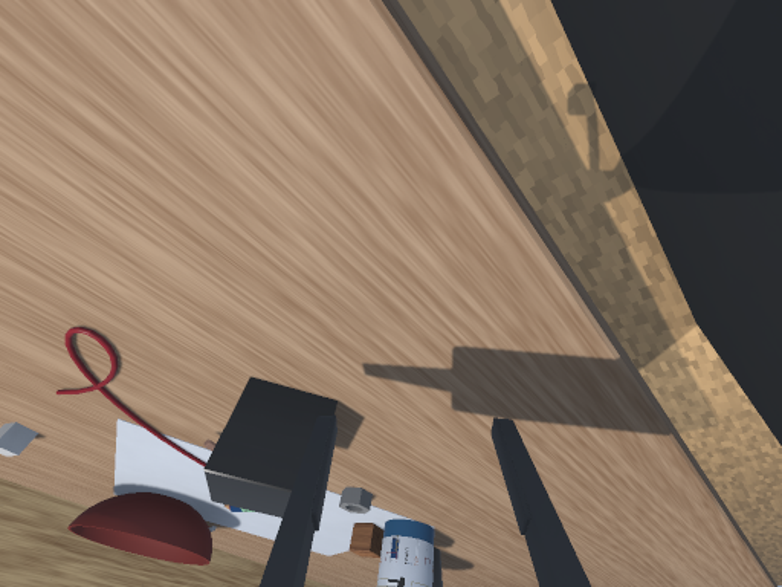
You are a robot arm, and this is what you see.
You point straight at the block at 263,447 after moving 0.078 metres left and 0.035 metres down.
My fingers reach the cube at 14,439 once I move 0.355 metres left, 0.140 metres down and 0.107 metres forward.
Aligning the TCP with the nut requires a shift to the left.
The straight-line distance between the gripper tips and the block at 367,540 is 0.305 metres.
The lateral correction needed for the bowl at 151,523 is to the left.
Measured along the approach axis, the fingertips are short of the block at 263,447 by 0.016 metres.
